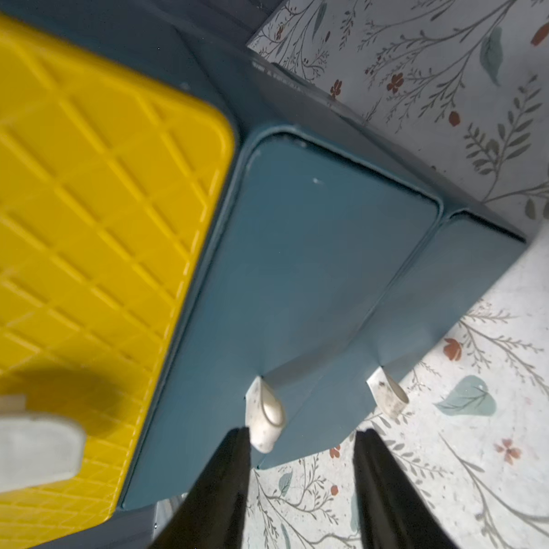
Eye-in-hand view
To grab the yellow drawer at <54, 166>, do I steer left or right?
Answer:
Left.
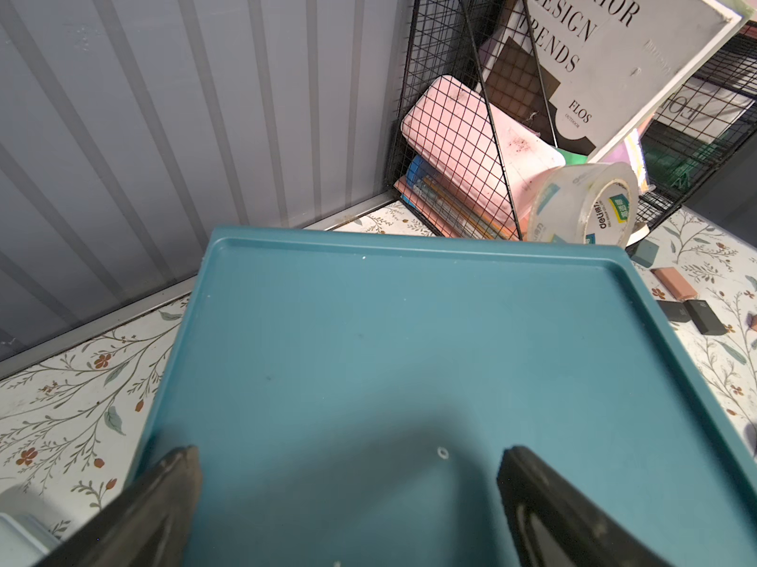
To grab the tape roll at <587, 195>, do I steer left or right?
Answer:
Right.
